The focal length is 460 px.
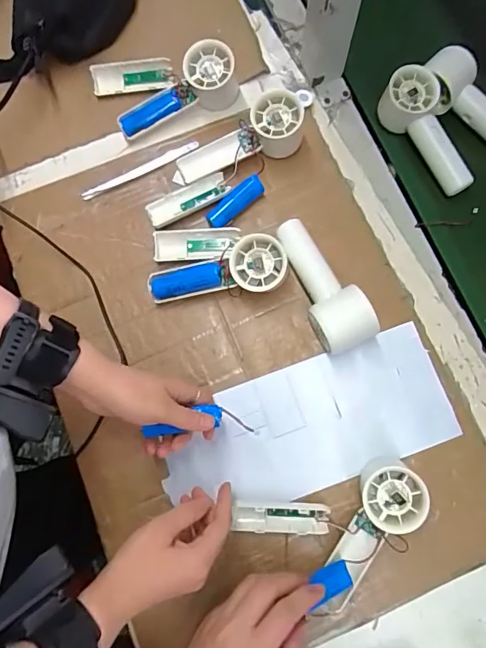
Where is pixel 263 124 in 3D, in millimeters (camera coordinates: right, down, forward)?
(22, -220, 495)

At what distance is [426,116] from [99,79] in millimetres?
386

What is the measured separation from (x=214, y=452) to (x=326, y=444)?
0.383 feet

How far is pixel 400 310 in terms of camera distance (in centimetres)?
49.7

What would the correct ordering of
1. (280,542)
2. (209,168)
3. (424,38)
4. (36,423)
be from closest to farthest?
(36,423) → (280,542) → (209,168) → (424,38)

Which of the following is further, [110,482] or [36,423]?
[110,482]

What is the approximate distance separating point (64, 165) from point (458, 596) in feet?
2.06

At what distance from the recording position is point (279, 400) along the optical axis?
48.1cm

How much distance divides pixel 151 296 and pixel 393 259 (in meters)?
0.27

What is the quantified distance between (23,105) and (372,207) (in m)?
0.45

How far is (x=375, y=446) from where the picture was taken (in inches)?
18.48

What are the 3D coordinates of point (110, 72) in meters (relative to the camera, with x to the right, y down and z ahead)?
(-0.158, -0.300, 0.542)

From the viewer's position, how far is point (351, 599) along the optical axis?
447 mm

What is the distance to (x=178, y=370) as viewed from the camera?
0.49 metres

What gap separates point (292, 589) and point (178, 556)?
0.10 m

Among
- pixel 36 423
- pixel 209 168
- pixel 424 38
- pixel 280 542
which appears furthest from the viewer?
pixel 424 38

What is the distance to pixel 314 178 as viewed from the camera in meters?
0.53

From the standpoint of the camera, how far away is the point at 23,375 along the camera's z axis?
361mm

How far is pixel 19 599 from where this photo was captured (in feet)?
1.14

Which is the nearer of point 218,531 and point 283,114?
point 218,531

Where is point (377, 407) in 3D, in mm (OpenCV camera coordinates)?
(142, 88, 479)

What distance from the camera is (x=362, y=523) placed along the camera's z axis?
436 mm
